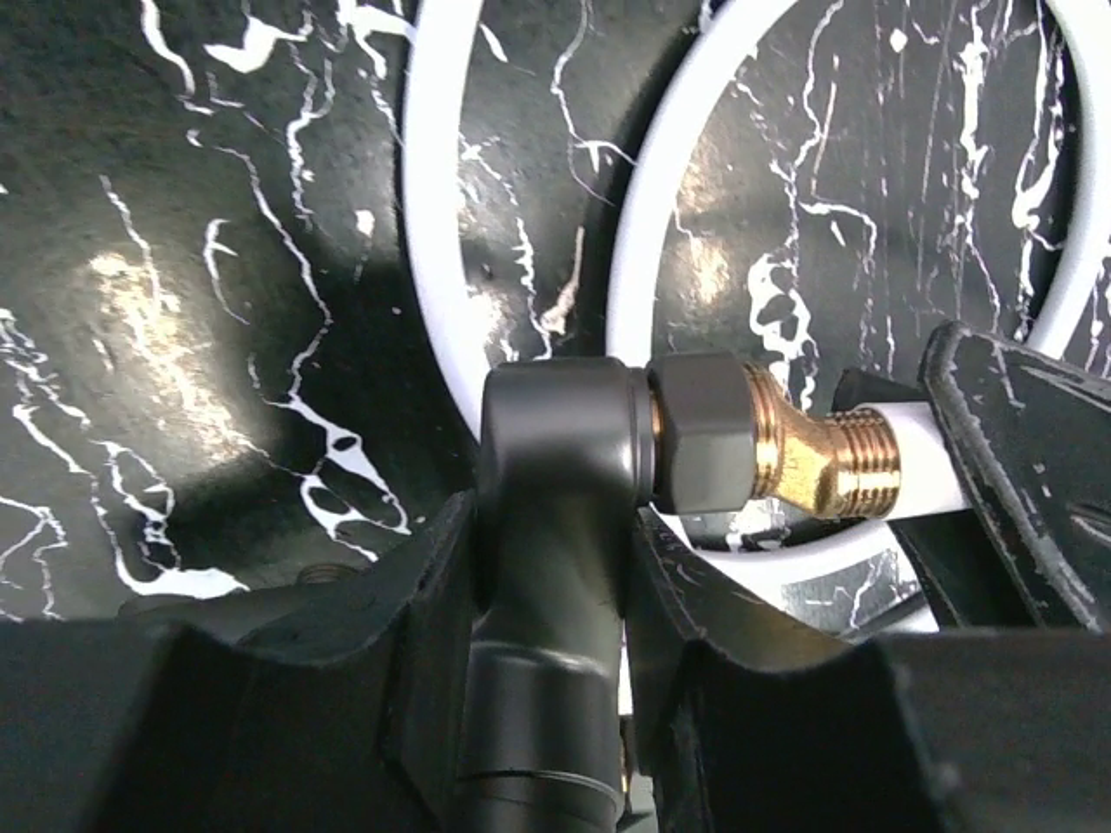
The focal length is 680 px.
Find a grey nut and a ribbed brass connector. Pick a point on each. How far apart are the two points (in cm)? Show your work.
Grey nut: at (703, 398), depth ≈ 10.6 cm
Ribbed brass connector: at (830, 467), depth ≈ 11.4 cm
Offset in the image plane ≈ 2.6 cm
Depth offset = 11.4 - 10.6 = 0.8 cm
Total distance = sqrt(offset in the image plane^2 + depth offset^2) = sqrt(2.6^2 + 0.8^2) = 2.7 cm
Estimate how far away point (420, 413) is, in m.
0.212
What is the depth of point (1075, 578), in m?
0.104
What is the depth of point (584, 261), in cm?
21.4
